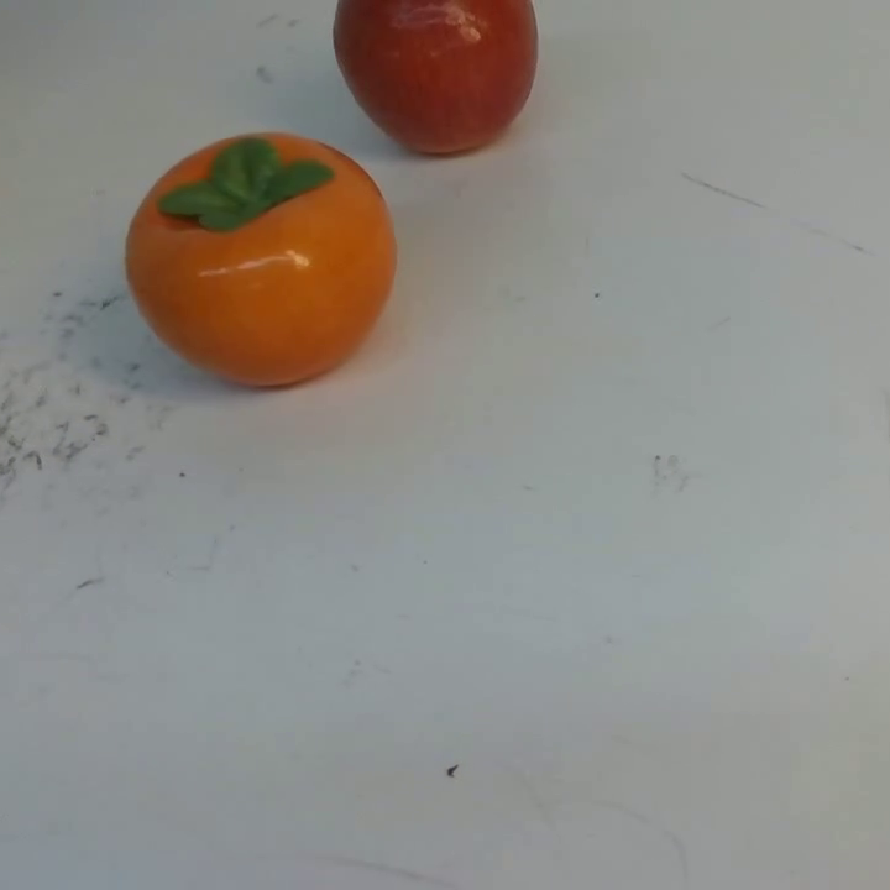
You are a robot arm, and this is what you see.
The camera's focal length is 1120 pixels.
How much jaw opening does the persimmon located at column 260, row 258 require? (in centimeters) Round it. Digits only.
8

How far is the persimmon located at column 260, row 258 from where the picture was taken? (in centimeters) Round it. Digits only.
33

